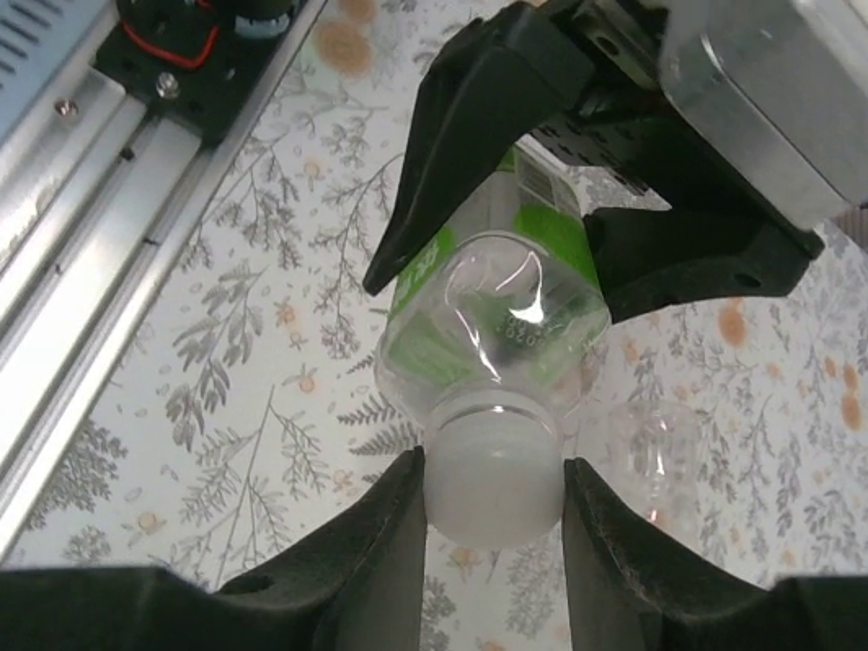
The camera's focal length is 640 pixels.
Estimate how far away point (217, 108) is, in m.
0.363
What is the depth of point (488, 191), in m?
0.193
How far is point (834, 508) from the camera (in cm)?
64.0
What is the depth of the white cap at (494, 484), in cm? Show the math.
Actual size ≈ 3.8 cm
Edges: (494, 390), (494, 549)
Apparent size = 549 - 390 = 159 px
Distance = focal length × actual size / apparent size = 640 × 3.8 / 159 = 15.3 cm
